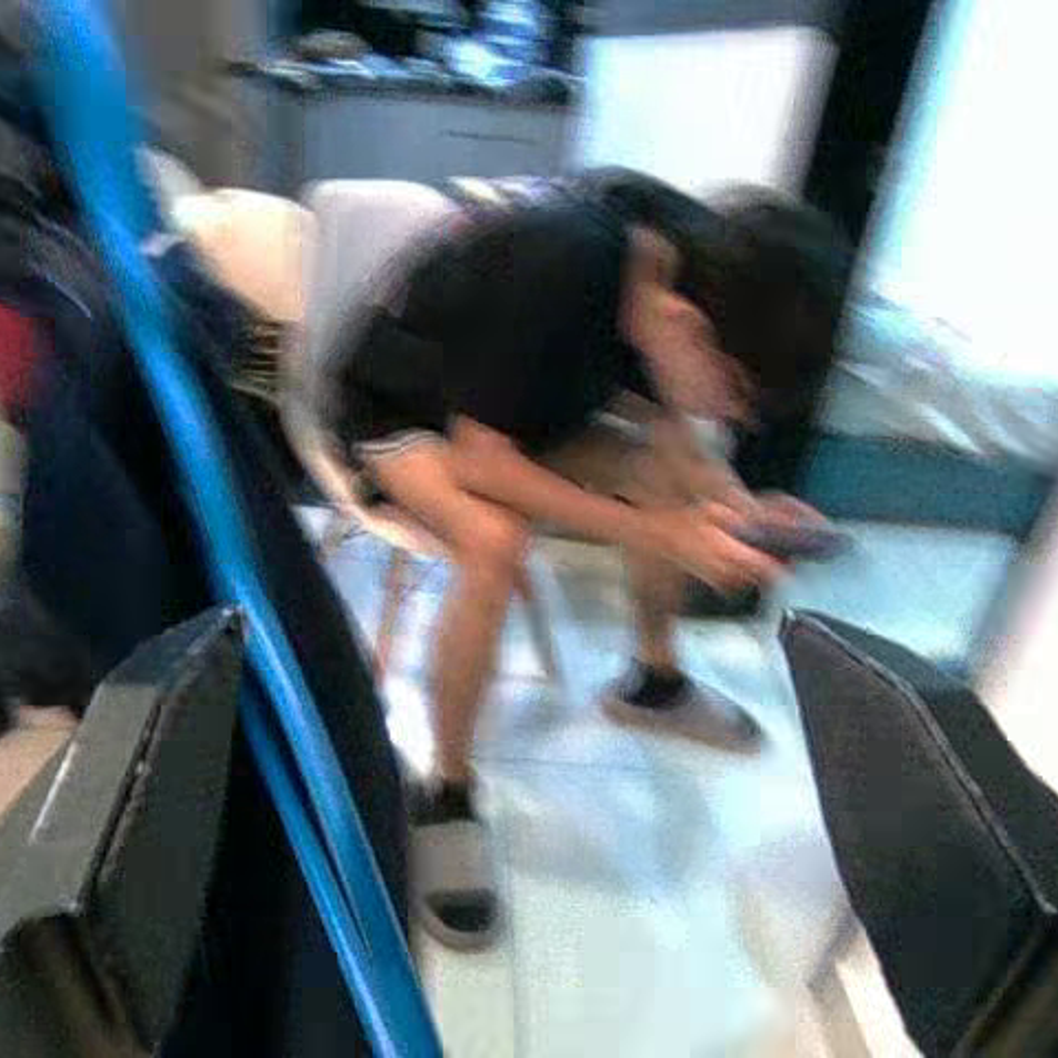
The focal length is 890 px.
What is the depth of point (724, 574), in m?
0.900
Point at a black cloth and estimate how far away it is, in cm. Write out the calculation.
Pixel: (499, 331)
Opposite edges: (465, 226), (493, 429)
Span in pixels = √((493 − 465)² + (429 − 226)²) = 205 px
Physical span ≈ 21.6 cm
Depth = focal length × physical span ÷ span in pixels = 890 × 21.6 ÷ 205 = 93.8 cm
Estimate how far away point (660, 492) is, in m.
1.089
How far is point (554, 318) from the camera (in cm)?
92.2
